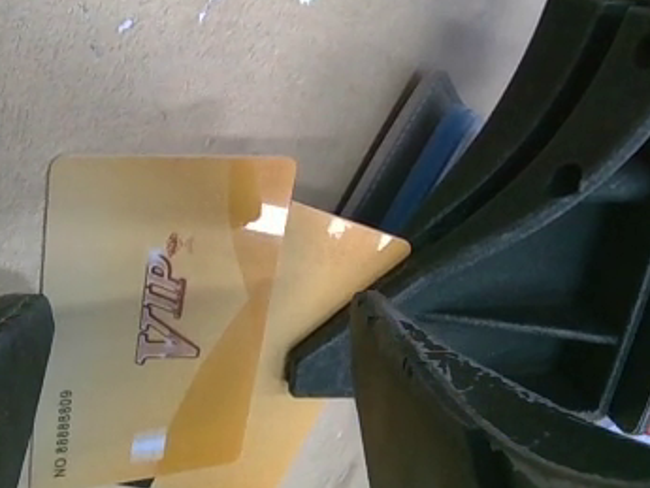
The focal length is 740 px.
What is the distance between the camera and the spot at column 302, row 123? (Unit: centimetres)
About 19.1 centimetres.

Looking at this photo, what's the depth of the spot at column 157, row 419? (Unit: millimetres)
About 178 millimetres.

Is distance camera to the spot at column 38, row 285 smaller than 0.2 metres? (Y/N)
Y.

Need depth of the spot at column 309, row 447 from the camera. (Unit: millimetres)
About 273 millimetres.

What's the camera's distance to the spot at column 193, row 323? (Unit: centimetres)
About 17.1 centimetres.

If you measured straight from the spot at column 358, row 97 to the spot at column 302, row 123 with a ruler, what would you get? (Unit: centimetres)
About 2.3 centimetres.

